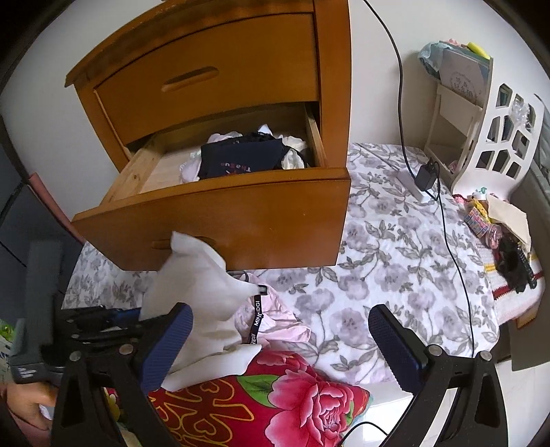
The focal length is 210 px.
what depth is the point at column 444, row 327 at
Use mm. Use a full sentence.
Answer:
Along the camera's viewing axis, the point at column 444, row 327 is 290 millimeters out.
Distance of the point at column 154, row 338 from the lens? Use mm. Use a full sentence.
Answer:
The distance between the lens and the point at column 154, row 338 is 73 millimeters.
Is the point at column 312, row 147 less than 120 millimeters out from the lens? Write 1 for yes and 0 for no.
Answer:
0
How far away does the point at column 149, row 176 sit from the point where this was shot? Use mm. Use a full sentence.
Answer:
The point at column 149, row 176 appears at a camera distance of 382 millimeters.
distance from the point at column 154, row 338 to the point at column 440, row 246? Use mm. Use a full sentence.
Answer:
Taking depth into account, the point at column 154, row 338 and the point at column 440, row 246 are 536 millimeters apart.
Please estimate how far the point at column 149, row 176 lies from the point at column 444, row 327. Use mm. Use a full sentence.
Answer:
The Euclidean distance from the point at column 149, row 176 to the point at column 444, row 327 measures 684 millimeters.
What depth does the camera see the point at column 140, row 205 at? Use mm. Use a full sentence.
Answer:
From where the picture was taken, the point at column 140, row 205 is about 182 millimeters away.
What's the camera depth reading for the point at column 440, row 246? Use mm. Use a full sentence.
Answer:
From the lens, the point at column 440, row 246 is about 387 millimeters away.
